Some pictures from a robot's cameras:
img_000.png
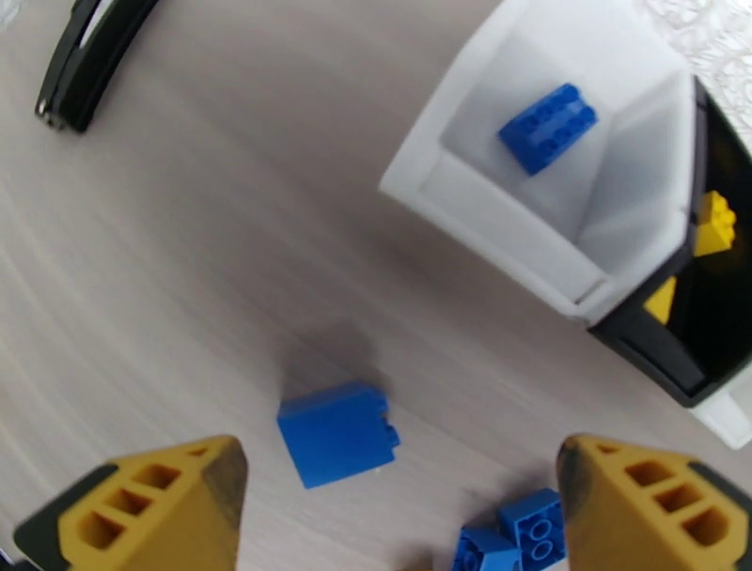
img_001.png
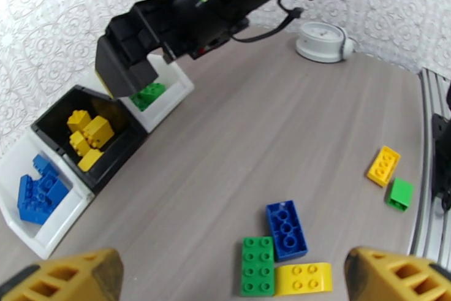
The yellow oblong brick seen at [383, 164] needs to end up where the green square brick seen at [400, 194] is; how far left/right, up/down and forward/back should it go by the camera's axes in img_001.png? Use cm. Right by 0.5 cm / down by 3.6 cm / back by 3.9 cm
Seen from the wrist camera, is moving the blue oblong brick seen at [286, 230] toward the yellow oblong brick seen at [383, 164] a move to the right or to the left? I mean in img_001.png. Right
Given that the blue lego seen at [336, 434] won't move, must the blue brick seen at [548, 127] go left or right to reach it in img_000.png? Left
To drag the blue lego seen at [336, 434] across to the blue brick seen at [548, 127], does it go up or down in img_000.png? Up
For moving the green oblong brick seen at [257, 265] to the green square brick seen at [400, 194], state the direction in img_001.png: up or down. Up
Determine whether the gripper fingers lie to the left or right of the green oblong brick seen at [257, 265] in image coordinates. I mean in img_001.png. Left
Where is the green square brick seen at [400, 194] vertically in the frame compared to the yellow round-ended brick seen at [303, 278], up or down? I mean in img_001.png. Up
